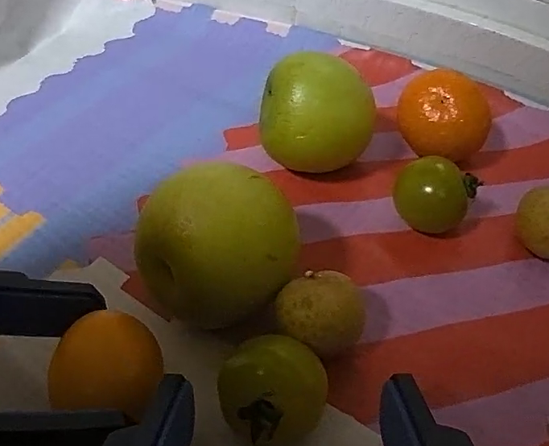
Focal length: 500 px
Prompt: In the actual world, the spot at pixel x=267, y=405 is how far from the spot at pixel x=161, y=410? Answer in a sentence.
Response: The direct distance between the spot at pixel x=267, y=405 and the spot at pixel x=161, y=410 works out to 1.1 in.

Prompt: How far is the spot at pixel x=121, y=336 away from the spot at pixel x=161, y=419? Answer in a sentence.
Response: The spot at pixel x=161, y=419 lies at a distance from the spot at pixel x=121, y=336 of about 1.4 in.

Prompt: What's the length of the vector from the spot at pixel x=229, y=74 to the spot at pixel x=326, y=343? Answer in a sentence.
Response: The spot at pixel x=229, y=74 and the spot at pixel x=326, y=343 sit about 7.3 in from each other.

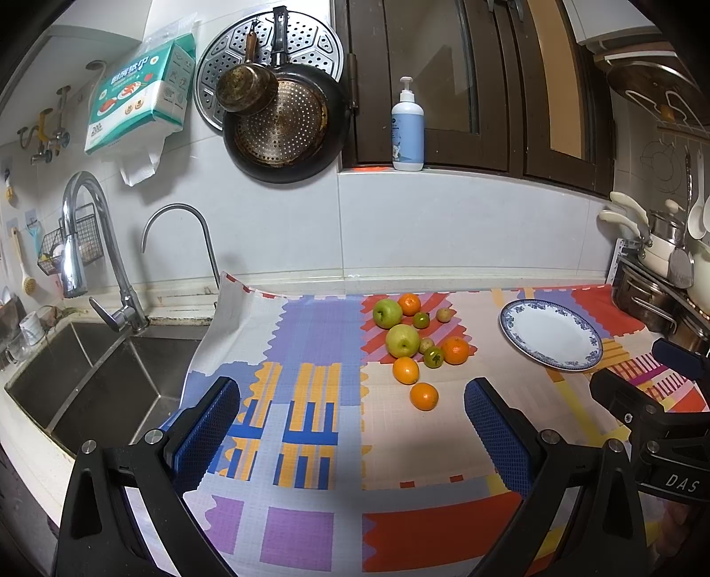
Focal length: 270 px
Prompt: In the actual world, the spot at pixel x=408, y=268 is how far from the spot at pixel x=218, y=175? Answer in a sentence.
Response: The direct distance between the spot at pixel x=408, y=268 and the spot at pixel x=218, y=175 works out to 16.5 in.

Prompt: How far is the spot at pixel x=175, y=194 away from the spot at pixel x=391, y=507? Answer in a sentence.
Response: The spot at pixel x=391, y=507 lies at a distance from the spot at pixel x=175, y=194 of about 25.0 in.

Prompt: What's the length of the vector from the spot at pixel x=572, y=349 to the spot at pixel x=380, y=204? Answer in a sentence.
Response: The spot at pixel x=572, y=349 and the spot at pixel x=380, y=204 sit about 17.1 in from each other.

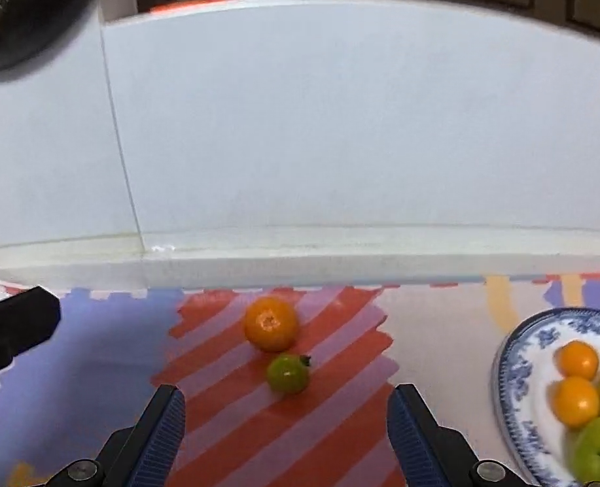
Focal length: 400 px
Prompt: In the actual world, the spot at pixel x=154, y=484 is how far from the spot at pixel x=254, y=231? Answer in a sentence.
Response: The direct distance between the spot at pixel x=154, y=484 and the spot at pixel x=254, y=231 works out to 10.7 in.

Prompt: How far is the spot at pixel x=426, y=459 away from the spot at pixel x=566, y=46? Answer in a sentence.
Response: The spot at pixel x=566, y=46 lies at a distance from the spot at pixel x=426, y=459 of about 13.1 in.

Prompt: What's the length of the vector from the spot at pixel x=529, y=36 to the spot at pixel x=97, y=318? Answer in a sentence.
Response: The spot at pixel x=529, y=36 and the spot at pixel x=97, y=318 sit about 17.1 in from each other.

